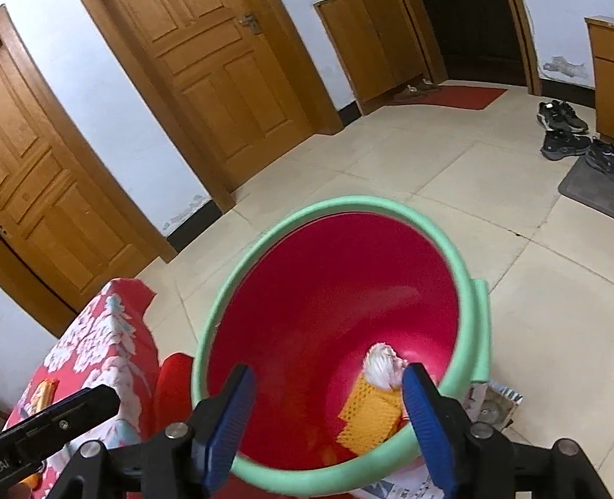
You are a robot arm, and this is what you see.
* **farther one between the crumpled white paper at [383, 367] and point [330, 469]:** The crumpled white paper at [383, 367]
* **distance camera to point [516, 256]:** 76.1 cm
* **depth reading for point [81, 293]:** 172.7 cm
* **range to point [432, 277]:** 26.9 cm
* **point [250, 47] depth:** 171.8 cm
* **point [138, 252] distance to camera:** 182.4 cm
